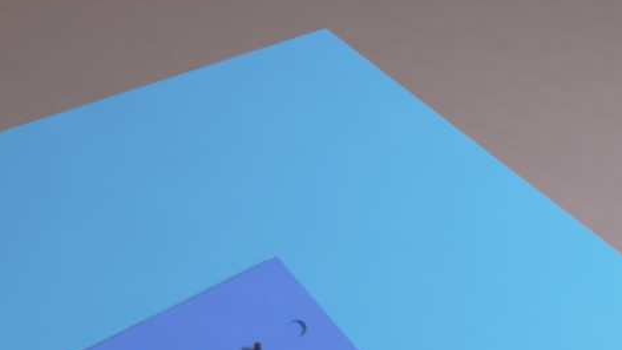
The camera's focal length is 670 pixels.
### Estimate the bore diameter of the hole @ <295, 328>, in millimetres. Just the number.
18

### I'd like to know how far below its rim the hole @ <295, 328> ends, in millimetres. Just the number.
3

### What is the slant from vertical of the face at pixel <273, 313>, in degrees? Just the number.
90

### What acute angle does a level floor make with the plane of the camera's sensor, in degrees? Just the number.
49

